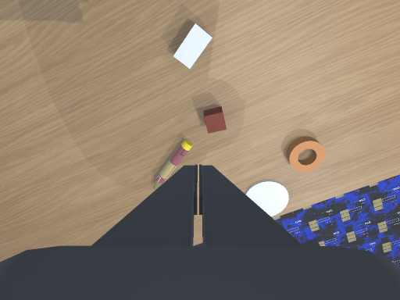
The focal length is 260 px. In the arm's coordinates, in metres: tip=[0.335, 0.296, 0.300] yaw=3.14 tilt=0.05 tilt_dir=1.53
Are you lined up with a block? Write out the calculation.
Block: pixel (192, 46)
Spot straight below the gripper: (198, 69)
Gap right in the image ≈ -0.010 m
Gap up in the image ≈ 0.036 m
Image right, in the arm's axes = (cos(yaw), sin(yaw)) = (cos(3.14), sin(3.14)) = (-1.000, 0.002)
Image up, in the arm's axes = (-sin(yaw), cos(yaw)) = (-0.002, -1.000)
Move = gap right × image right + gap up × image up = -0.010 × (-1.000, 0.002) + 0.036 × (-0.002, -1.000) = (0.010, -0.036) m
Goal = tip + move = (0.335, 0.296) + (0.010, -0.036) = (0.345, 0.260) m
Length of the move = √(0.010² + (-0.036)²) = 0.037 m
Lined up (within 0.02 m)? 0.037 ≥ 0.02, so no
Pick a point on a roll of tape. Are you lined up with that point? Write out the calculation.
Roll of tape: pixel (311, 159)
Spot straight below the gripper: (198, 69)
Gap right in the image ≈ 0.199 m
Gap up in the image ≈ -0.151 m
Image right, in the arm's axes = (cos(yaw), sin(yaw)) = (cos(3.14), sin(3.14)) = (-1.000, 0.002)
Image up, in the arm's axes = (-sin(yaw), cos(yaw)) = (-0.002, -1.000)
Move = gap right × image right + gap up × image up = 0.199 × (-1.000, 0.002) + (-0.151) × (-0.002, -1.000) = (-0.199, 0.151) m
Goal = tip + move = (0.335, 0.296) + (-0.199, 0.151) = (0.136, 0.447) m
Length of the move = √((-0.199)² + 0.151²) = 0.250 m
Lined up (within 0.02 m)? 0.250 ≥ 0.02, so no
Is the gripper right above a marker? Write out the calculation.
Marker: pixel (172, 162)
Spot straight below the gripper: (198, 69)
Gap right in the image ≈ -0.045 m
Gap up in the image ≈ -0.155 m
Image right, in the arm's axes = (cos(yaw), sin(yaw)) = (cos(3.14), sin(3.14)) = (-1.000, 0.002)
Image up, in the arm's axes = (-sin(yaw), cos(yaw)) = (-0.002, -1.000)
Move = gap right × image right + gap up × image up = -0.045 × (-1.000, 0.002) + (-0.155) × (-0.002, -1.000) = (0.045, 0.155) m
Goal = tip + move = (0.335, 0.296) + (0.045, 0.155) = (0.380, 0.451) m
Length of the move = √(0.045² + 0.155²) = 0.161 m
Lined up (within 0.02 m)? 0.161 ≥ 0.02, so no
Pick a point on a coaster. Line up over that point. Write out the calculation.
Coaster: pixel (269, 196)
Spot straight below the gripper: (198, 69)
Gap right in the image ≈ 0.136 m
Gap up in the image ≈ -0.236 m
Image right, in the arm's axes = (cos(yaw), sin(yaw)) = (cos(3.14), sin(3.14)) = (-1.000, 0.002)
Image up, in the arm's axes = (-sin(yaw), cos(yaw)) = (-0.002, -1.000)
Move = gap right × image right + gap up × image up = 0.136 × (-1.000, 0.002) + (-0.236) × (-0.002, -1.000) = (-0.136, 0.236) m
Goal = tip + move = (0.335, 0.296) + (-0.136, 0.236) = (0.199, 0.532) m
Length of the move = √((-0.136)² + 0.236²) = 0.272 m
Lined up before moving (within 0.02 m)? 0.272 ≥ 0.02, so no
